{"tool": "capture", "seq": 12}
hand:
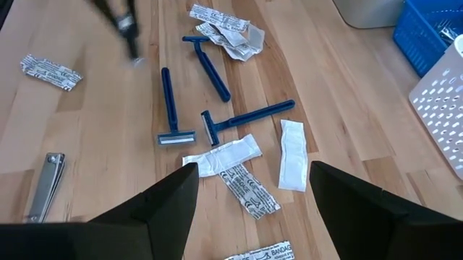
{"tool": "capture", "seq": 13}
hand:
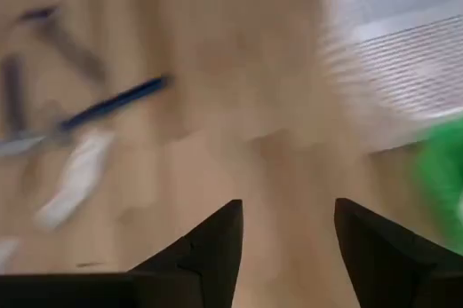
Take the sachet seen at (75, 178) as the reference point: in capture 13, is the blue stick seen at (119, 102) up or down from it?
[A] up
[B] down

[A]

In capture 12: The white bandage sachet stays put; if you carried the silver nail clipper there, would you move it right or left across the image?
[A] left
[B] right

[B]

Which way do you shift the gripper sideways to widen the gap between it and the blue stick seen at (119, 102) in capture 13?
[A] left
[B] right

[B]

